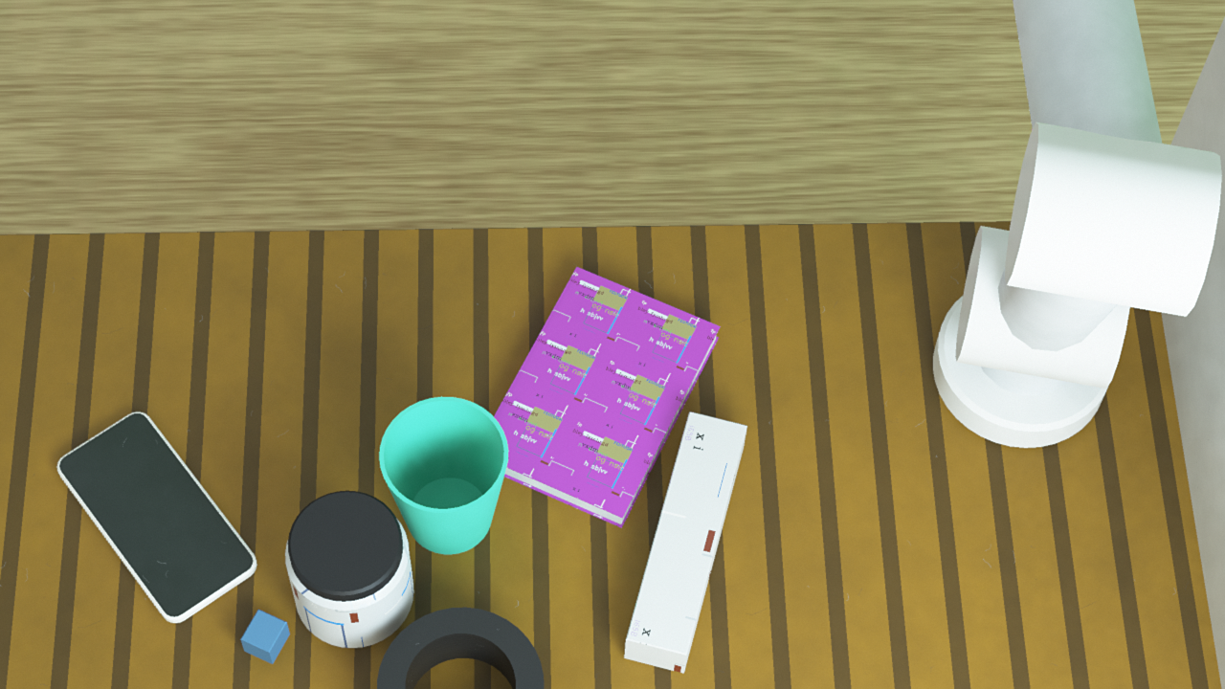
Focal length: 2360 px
**Measure the straight-line distance from the box located at [685, 543] to the block located at [265, 636].**
Roughly 30 cm

**If I'm looking through this camera, how far away is the box located at [685, 543]?**
Roughly 169 cm

**depth from camera for the block located at [265, 636]**
Roughly 166 cm

